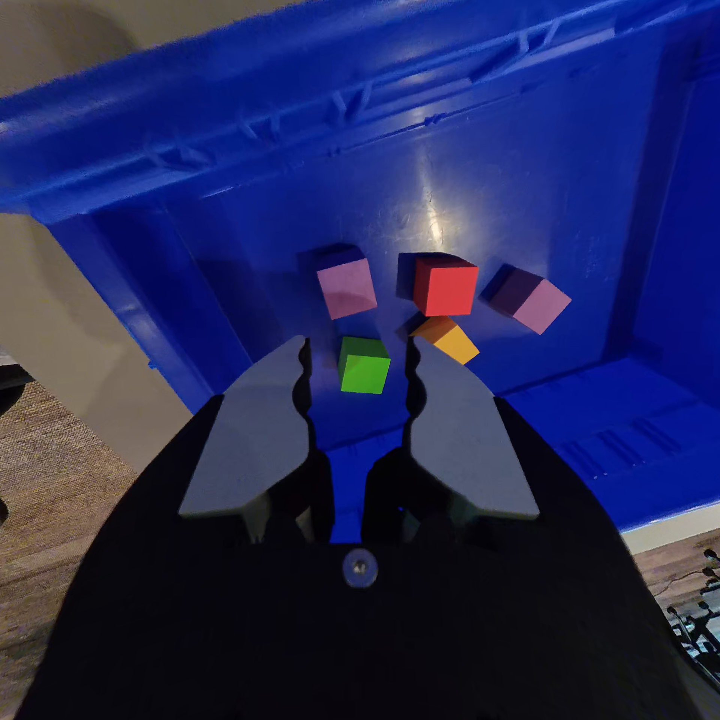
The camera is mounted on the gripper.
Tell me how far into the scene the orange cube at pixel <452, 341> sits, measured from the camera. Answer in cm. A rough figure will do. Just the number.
17
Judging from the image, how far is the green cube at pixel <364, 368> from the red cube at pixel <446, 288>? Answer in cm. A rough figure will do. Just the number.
6
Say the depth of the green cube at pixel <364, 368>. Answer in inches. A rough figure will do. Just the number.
7
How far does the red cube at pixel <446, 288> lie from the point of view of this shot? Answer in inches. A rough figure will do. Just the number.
6
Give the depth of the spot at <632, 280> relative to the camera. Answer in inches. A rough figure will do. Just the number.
8
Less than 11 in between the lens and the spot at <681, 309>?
yes
